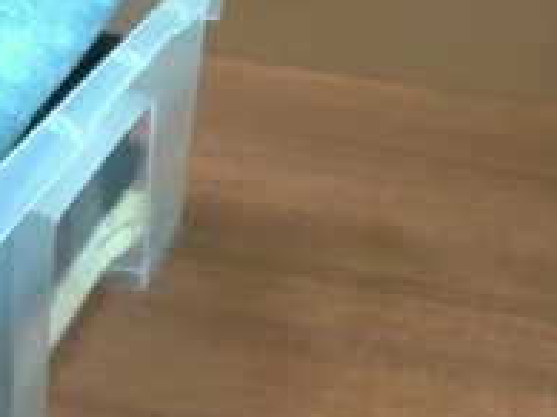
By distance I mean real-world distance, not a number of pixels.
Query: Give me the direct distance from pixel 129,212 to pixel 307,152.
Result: 15.4 centimeters
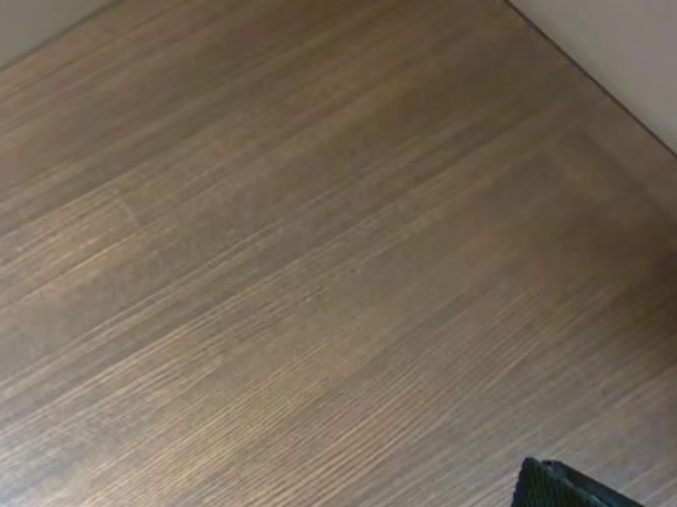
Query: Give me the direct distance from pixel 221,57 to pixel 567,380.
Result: 31.6 centimeters
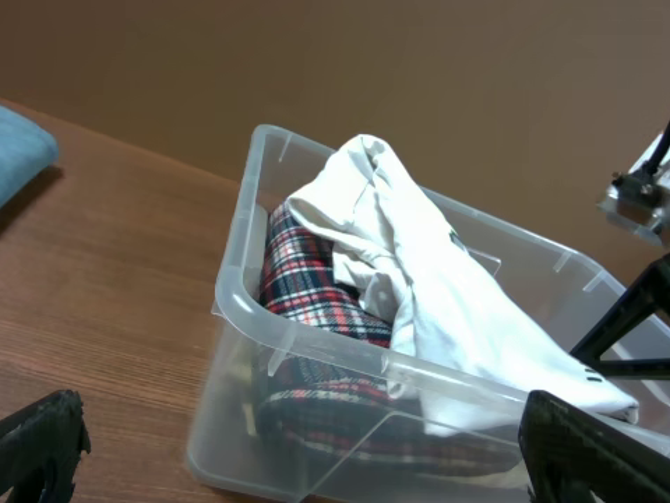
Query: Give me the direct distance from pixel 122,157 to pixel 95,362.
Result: 31.7 centimeters
